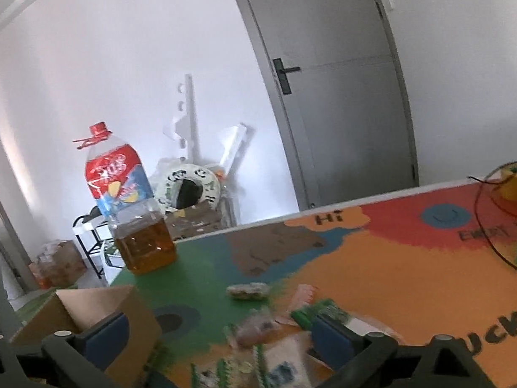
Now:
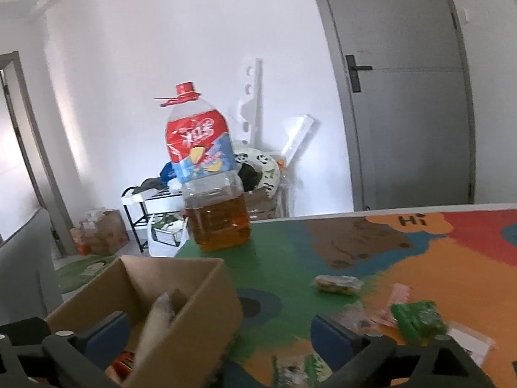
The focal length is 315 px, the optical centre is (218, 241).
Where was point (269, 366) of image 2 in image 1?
[188, 372]
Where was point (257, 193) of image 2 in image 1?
[200, 206]
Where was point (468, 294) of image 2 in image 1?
[379, 284]
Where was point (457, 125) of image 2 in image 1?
[392, 111]
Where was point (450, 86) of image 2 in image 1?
[381, 74]
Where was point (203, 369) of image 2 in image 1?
[125, 380]
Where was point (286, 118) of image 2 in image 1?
[220, 130]
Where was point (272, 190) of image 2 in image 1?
[214, 202]
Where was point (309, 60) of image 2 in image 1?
[238, 70]
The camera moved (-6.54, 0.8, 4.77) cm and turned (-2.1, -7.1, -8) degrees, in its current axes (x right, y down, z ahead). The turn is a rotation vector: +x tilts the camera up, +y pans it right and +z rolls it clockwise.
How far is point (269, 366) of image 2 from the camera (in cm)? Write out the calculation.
Same point in image 1: (188, 372)
Lens distortion: too large to triangulate
Depth ≈ 30.1 cm
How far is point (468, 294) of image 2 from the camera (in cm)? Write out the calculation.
Same point in image 1: (379, 284)
Lens distortion: too large to triangulate
Depth ≈ 28.9 cm
